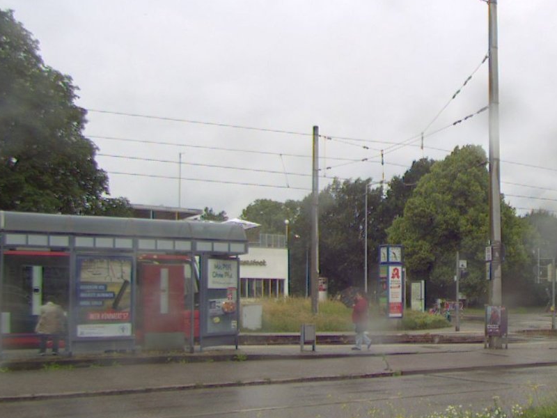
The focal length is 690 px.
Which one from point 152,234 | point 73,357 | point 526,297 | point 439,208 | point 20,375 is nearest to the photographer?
point 20,375

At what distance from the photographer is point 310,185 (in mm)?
33188

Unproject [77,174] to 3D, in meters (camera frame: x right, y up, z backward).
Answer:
(-12.68, 1.97, -47.72)

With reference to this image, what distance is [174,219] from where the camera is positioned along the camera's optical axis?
5301 cm

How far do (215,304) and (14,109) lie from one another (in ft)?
104

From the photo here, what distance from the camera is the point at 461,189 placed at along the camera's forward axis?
67175 millimetres

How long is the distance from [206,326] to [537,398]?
10.9 m

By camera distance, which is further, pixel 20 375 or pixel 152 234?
pixel 152 234

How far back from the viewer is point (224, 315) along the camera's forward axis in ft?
57.0

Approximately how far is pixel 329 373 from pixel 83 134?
37.9 m

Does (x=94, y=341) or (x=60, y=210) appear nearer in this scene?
(x=94, y=341)

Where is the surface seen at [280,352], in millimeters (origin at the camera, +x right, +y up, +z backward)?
(77, -3368, -16833)

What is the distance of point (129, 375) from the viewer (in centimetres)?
1365

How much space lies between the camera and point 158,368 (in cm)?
1468

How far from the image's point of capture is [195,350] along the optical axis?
53.4 feet

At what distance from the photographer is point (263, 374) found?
44.7 feet

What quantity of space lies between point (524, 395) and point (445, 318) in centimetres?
2727

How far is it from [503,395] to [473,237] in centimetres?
5885

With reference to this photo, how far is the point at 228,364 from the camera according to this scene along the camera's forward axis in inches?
591

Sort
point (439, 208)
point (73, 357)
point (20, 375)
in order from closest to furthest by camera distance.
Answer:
1. point (20, 375)
2. point (73, 357)
3. point (439, 208)

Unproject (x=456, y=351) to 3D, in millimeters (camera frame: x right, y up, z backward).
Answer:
(4768, -3659, -17747)

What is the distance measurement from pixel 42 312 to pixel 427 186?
5384 centimetres

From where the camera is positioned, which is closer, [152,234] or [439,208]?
[152,234]
